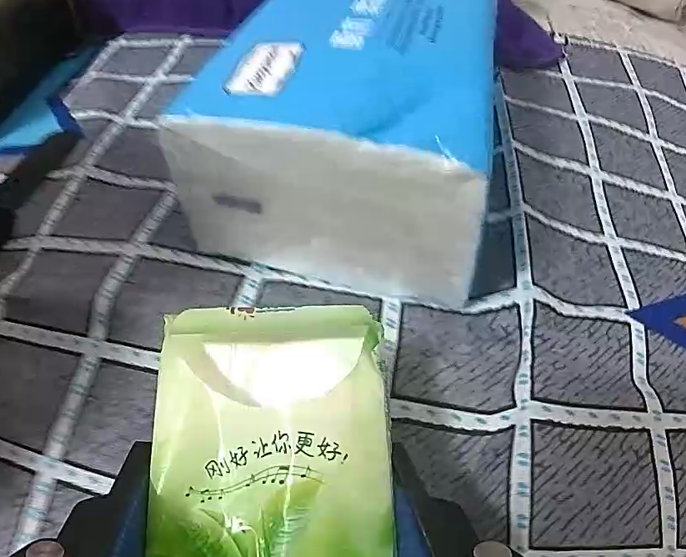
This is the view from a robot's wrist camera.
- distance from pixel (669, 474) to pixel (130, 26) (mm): 340
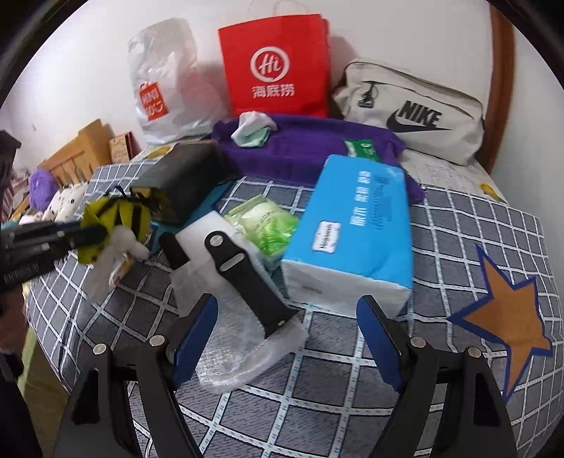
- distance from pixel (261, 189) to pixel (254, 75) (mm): 311
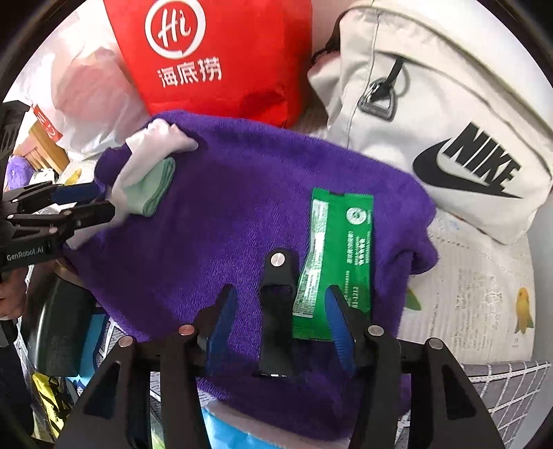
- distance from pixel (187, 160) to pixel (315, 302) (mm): 199
